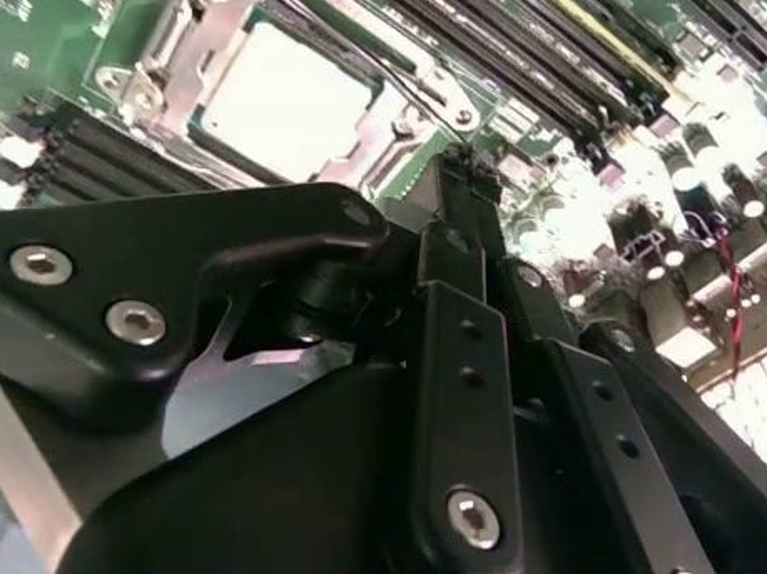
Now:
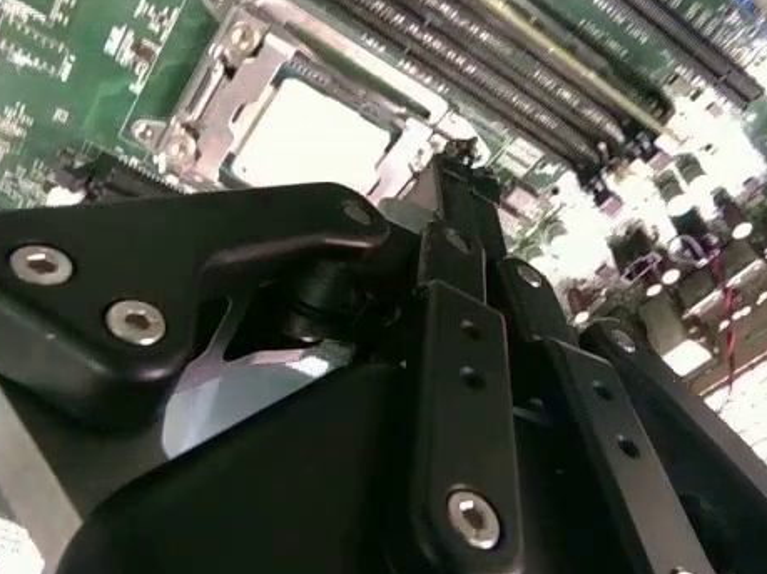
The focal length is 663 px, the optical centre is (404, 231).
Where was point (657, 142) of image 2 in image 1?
[663, 104]
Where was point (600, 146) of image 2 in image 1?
[601, 109]
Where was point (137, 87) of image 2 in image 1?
[101, 30]
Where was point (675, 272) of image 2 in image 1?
[680, 254]
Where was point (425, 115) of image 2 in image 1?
[410, 70]
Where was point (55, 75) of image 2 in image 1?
[14, 14]
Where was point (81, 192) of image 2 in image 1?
[38, 143]
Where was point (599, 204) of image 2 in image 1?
[597, 172]
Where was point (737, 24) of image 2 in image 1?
out of view
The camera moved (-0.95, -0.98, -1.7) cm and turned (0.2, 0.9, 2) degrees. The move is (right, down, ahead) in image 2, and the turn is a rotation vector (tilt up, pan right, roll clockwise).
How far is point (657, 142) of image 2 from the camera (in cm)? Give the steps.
Same point in image 1: (663, 104)
Lens distortion: small
Without the rotation = (663, 104) rotated by (-0.2, -0.9, -2) degrees = (646, 98)
Disparity in y = 98 − 142 = -44 px
Pixels from centre = 98 − 231 = -133 px
Depth = (focal length × move down − pixels from centre × move ahead) ÷ disparity = (663 × (-0.98) − (-133) × (-1.7)) ÷ (-44) = (-649.74 − 226.1) ÷ (-44) = -875.84 ÷ (-44) = 19.9 cm
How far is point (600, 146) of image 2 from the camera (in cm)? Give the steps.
Same point in image 1: (601, 109)
Lens distortion: small
Without the rotation = (601, 109) rotated by (-0.2, -0.9, -2) degrees = (585, 105)
Disparity in y = 105 − 146 = -41 px
Pixels from centre = 105 − 231 = -126 px
Depth = (focal length × move down − pixels from centre × move ahead) ÷ disparity = (663 × (-0.98) − (-126) × (-1.7)) ÷ (-41) = (-649.74 − 214.2) ÷ (-41) = -863.94 ÷ (-41) = 21.1 cm
